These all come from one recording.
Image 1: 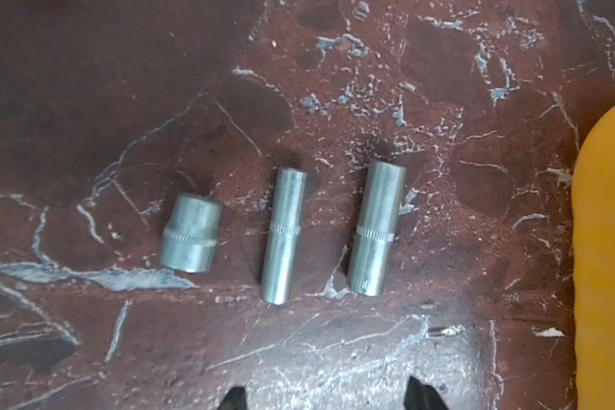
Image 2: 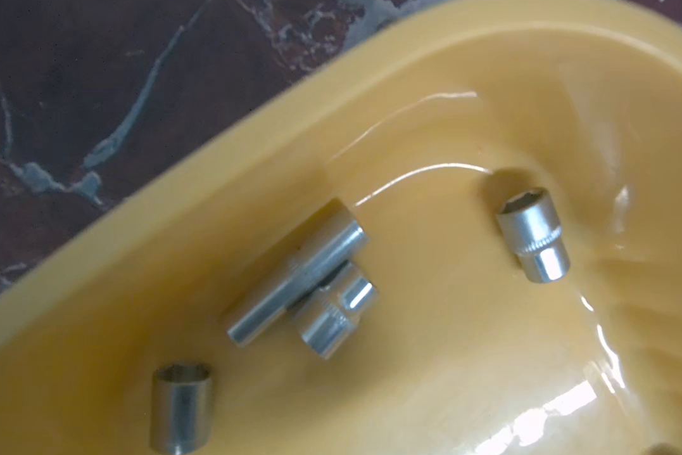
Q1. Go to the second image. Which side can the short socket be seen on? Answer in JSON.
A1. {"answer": "right"}

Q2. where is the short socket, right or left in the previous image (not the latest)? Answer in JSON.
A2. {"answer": "left"}

